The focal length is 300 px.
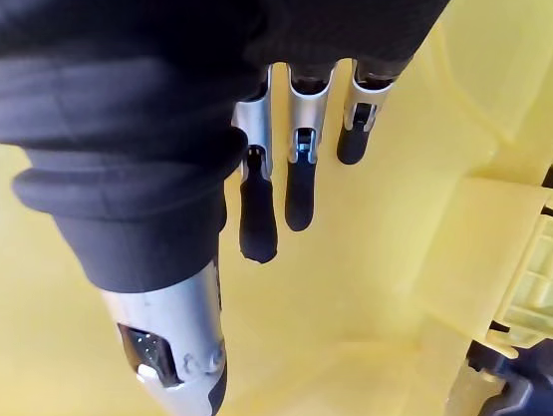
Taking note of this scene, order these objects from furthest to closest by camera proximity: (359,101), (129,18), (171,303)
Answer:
(359,101) → (171,303) → (129,18)

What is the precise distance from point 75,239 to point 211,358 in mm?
43

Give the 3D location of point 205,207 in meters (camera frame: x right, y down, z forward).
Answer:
(-0.014, 0.000, 0.059)

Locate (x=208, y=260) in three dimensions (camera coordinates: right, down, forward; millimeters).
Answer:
(-15, 12, 67)

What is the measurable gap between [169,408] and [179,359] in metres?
0.018

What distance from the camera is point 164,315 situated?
0.213 ft

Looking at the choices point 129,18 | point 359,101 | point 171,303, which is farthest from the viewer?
point 359,101

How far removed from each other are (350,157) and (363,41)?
89mm

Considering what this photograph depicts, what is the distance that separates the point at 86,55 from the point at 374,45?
2.24 inches

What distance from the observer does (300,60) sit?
0.072 metres

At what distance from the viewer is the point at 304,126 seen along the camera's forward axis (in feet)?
0.400

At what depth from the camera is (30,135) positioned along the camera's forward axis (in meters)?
0.048

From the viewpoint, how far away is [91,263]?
2.36 inches

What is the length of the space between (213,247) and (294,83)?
7.5 cm

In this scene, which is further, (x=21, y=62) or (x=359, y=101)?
(x=359, y=101)

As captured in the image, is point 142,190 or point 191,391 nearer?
point 142,190

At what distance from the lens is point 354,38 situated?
0.065 meters

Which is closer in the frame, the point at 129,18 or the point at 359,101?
the point at 129,18

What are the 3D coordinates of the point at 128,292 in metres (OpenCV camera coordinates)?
(-0.031, 0.018, 0.061)

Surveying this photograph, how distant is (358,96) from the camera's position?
125mm

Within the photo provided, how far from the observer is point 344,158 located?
154 mm

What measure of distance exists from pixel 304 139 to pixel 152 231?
87mm

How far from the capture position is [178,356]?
2.73 inches
